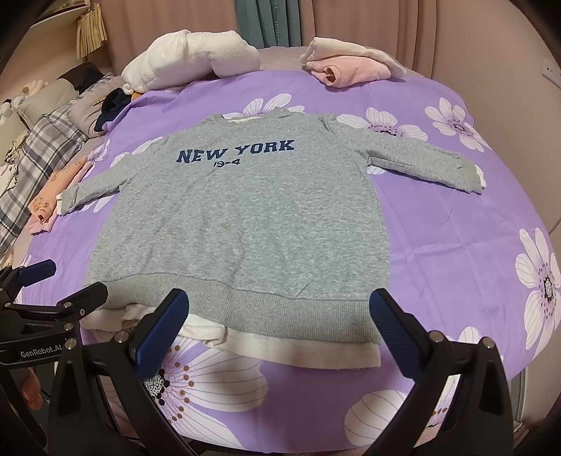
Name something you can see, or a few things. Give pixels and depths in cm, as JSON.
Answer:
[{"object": "grey knit sweatshirt", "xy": [228, 224], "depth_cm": 25.6}]

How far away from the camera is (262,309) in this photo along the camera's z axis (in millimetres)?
188

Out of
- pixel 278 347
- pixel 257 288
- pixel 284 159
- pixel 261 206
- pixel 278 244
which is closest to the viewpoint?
pixel 278 347

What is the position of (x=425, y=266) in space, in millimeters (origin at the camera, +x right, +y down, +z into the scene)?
(162, 41, 200)

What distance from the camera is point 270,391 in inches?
5.80

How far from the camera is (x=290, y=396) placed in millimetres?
143

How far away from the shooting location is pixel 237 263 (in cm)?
22.2

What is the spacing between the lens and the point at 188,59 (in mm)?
438

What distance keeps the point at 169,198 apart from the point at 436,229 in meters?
0.385

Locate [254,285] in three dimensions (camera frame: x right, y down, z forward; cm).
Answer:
(-2.7, 5.4, 20.5)

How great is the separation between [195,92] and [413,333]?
72.8 centimetres

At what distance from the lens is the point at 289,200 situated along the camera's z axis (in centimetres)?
26.6

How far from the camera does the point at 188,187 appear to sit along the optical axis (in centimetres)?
30.6

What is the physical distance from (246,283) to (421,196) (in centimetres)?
26.9

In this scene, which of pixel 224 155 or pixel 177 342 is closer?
pixel 177 342

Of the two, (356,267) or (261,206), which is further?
(261,206)

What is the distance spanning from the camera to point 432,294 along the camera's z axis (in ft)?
0.588

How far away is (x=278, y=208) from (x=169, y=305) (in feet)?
0.631
